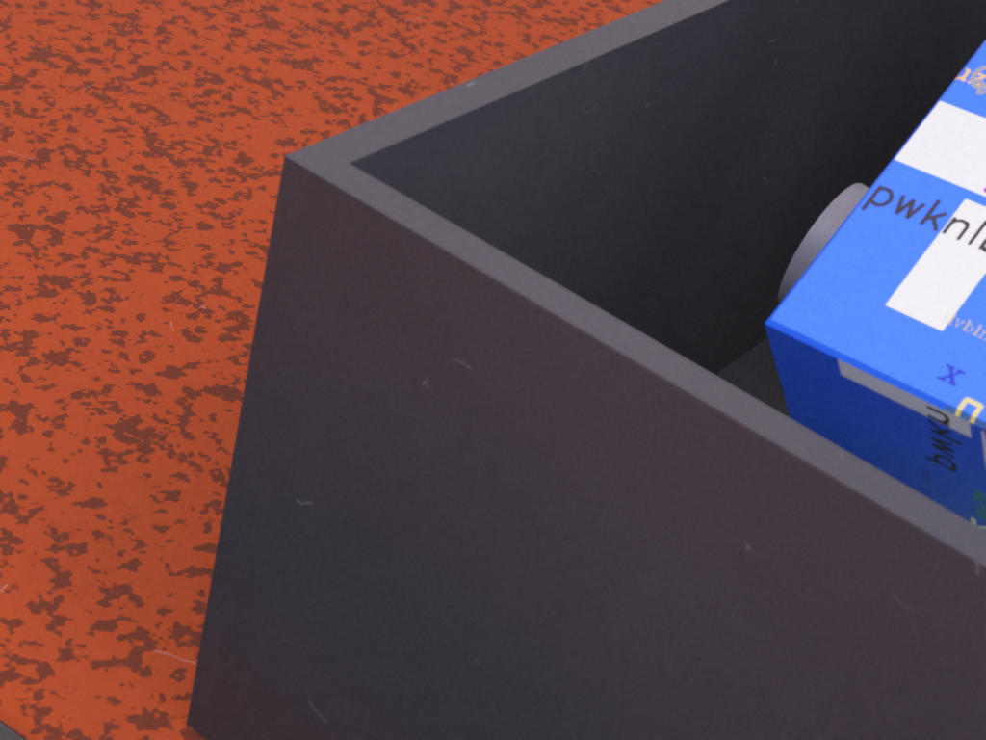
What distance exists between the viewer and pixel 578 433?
0.26m

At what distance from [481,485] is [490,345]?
2.3 centimetres

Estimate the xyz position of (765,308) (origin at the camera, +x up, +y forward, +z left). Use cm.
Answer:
(1.6, 48.0, -6.9)

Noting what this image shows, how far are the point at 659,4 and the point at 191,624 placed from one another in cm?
14.9

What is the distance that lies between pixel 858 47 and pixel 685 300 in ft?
0.24

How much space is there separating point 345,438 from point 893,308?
0.291 ft

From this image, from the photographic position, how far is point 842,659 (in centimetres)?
25.0

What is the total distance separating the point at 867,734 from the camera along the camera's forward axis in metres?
0.25

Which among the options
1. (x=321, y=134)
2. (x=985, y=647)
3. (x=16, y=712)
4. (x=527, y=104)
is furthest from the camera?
(x=321, y=134)

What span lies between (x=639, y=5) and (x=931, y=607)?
45.4 cm

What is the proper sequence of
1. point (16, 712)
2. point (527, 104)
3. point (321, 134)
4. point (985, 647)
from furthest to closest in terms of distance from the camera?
point (321, 134), point (16, 712), point (527, 104), point (985, 647)

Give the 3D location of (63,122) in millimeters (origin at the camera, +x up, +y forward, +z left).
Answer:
(67, 512, 117)

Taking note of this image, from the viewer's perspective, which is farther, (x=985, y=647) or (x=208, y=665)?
(x=208, y=665)

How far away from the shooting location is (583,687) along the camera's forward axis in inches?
11.05

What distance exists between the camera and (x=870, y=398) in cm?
30.0

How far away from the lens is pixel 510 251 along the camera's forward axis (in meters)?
0.34

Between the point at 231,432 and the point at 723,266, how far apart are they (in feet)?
0.39

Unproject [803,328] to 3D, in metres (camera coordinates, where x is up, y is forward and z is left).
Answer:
(0.007, 0.300, -0.049)

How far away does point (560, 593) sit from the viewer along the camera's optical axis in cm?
27.6

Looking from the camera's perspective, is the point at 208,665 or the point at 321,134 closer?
the point at 208,665

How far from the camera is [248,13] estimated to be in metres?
0.59

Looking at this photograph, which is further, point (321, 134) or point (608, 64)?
point (321, 134)

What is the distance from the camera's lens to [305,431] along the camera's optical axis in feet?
0.97
